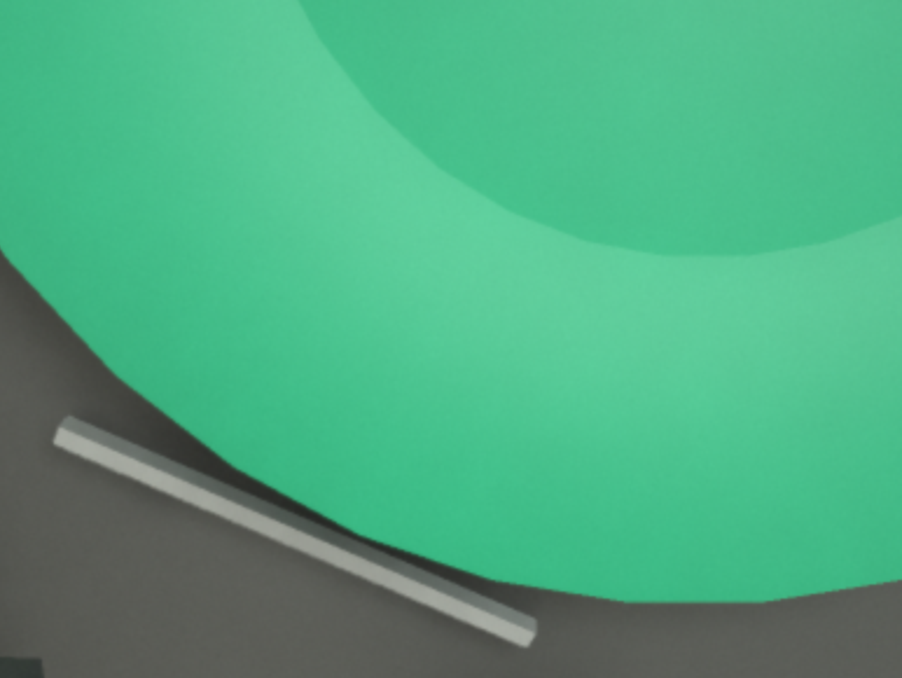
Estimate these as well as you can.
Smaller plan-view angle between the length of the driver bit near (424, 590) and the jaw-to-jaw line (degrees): 24 deg
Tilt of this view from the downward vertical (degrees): 11 deg
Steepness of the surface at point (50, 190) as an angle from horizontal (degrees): 8 deg
